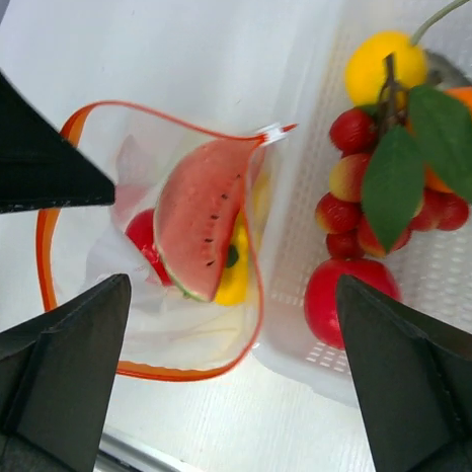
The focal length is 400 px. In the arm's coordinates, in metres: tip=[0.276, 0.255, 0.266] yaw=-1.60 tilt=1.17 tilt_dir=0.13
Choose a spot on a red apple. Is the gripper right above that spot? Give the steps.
Red apple: pixel (320, 312)
Spot straight below the gripper: (312, 314)
Gap right in the image ≈ 0.007 m
Gap up in the image ≈ 0.001 m
Image right, in the arm's axes = (cos(yaw), sin(yaw)) = (cos(-1.60), sin(-1.60)) = (-0.029, -1.000)
Image up, in the arm's axes = (-sin(yaw), cos(yaw)) = (1.000, -0.029)
Move = gap right × image right + gap up × image up = 0.007 × (-0.029, -1.000) + 0.001 × (1.000, -0.029) = (0.001, -0.007) m
Target = tip + move = (0.276, 0.255) + (0.001, -0.007) = (0.277, 0.248) m
Length of the move = √(0.001² + (-0.007)²) = 0.007 m
Lined up (within 0.02 m)? 0.007 < 0.02, so yes
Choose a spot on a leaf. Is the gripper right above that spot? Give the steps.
Leaf: pixel (392, 182)
Spot straight below the gripper: (312, 314)
Gap right in the image ≈ 0.067 m
Gap up in the image ≈ 0.084 m
Image right, in the arm's axes = (cos(yaw), sin(yaw)) = (cos(-1.60), sin(-1.60)) = (-0.029, -1.000)
Image up, in the arm's axes = (-sin(yaw), cos(yaw)) = (1.000, -0.029)
Move = gap right × image right + gap up × image up = 0.067 × (-0.029, -1.000) + 0.084 × (1.000, -0.029) = (0.082, -0.069) m
Target = tip + move = (0.276, 0.255) + (0.082, -0.069) = (0.358, 0.186) m
Length of the move = √(0.082² + (-0.069)²) = 0.107 m
Lined up (within 0.02 m)? 0.107 ≥ 0.02, so no
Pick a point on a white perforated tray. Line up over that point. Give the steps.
White perforated tray: pixel (456, 277)
Spot straight below the gripper: (312, 314)
Gap right in the image ≈ 0.116 m
Gap up in the image ≈ 0.033 m
Image right, in the arm's axes = (cos(yaw), sin(yaw)) = (cos(-1.60), sin(-1.60)) = (-0.029, -1.000)
Image up, in the arm's axes = (-sin(yaw), cos(yaw)) = (1.000, -0.029)
Move = gap right × image right + gap up × image up = 0.116 × (-0.029, -1.000) + 0.033 × (1.000, -0.029) = (0.030, -0.117) m
Target = tip + move = (0.276, 0.255) + (0.030, -0.117) = (0.306, 0.138) m
Length of the move = √(0.030² + (-0.117)²) = 0.121 m
Lined up already (within 0.02 m)? 0.121 ≥ 0.02, so no
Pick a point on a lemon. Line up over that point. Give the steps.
Lemon: pixel (366, 74)
Spot straight below the gripper: (312, 314)
Gap right in the image ≈ 0.059 m
Gap up in the image ≈ 0.187 m
Image right, in the arm's axes = (cos(yaw), sin(yaw)) = (cos(-1.60), sin(-1.60)) = (-0.029, -1.000)
Image up, in the arm's axes = (-sin(yaw), cos(yaw)) = (1.000, -0.029)
Move = gap right × image right + gap up × image up = 0.059 × (-0.029, -1.000) + 0.187 × (1.000, -0.029) = (0.185, -0.064) m
Target = tip + move = (0.276, 0.255) + (0.185, -0.064) = (0.461, 0.191) m
Length of the move = √(0.185² + (-0.064)²) = 0.196 m
Lined up already (within 0.02 m)? 0.196 ≥ 0.02, so no
